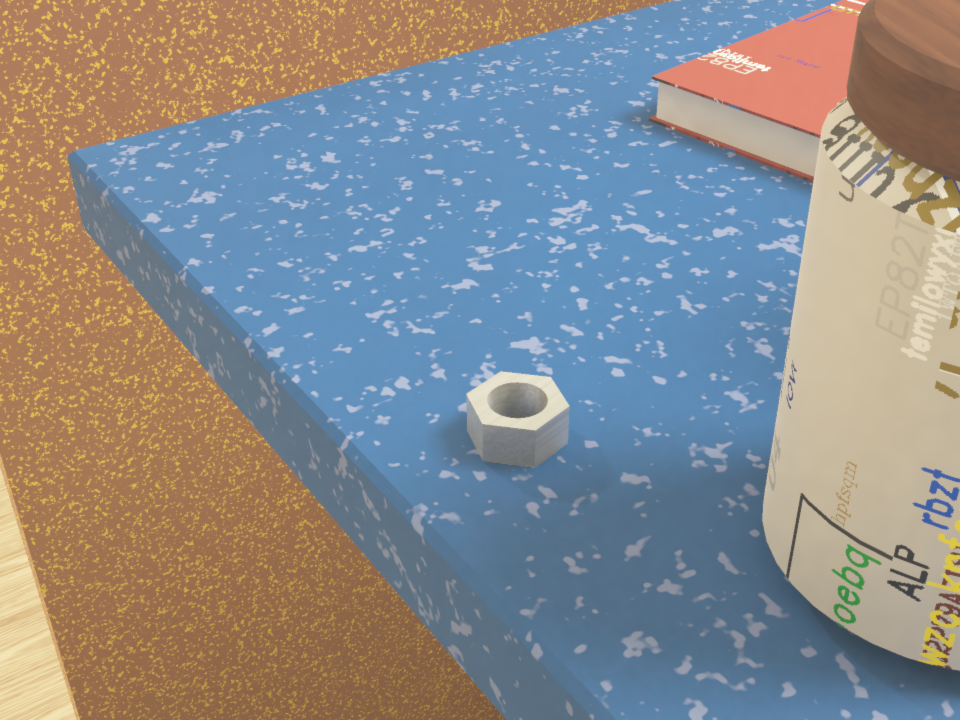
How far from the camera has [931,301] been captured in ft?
0.561

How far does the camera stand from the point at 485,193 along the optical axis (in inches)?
14.20

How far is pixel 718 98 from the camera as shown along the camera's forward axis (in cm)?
37.8

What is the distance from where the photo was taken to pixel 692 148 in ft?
1.263

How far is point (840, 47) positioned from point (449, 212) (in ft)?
0.520

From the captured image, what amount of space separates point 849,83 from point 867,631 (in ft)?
0.298

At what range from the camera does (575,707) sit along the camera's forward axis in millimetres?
209

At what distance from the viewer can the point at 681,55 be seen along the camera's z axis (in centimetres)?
45.2

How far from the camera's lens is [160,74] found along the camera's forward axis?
0.704 meters

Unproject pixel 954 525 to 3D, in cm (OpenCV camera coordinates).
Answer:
(7.3, 2.5, 18.7)

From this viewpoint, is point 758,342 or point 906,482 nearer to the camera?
point 906,482

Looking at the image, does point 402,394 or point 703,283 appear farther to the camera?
point 703,283

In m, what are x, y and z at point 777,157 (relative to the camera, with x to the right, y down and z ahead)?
(0.091, -0.062, 0.372)

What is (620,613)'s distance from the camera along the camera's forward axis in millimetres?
221

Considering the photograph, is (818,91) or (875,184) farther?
(818,91)

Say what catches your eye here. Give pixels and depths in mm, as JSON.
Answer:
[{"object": "nut", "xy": [517, 433], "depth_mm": 251}]

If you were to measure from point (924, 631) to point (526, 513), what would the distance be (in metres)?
0.079

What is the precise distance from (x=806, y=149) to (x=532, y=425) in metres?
0.161
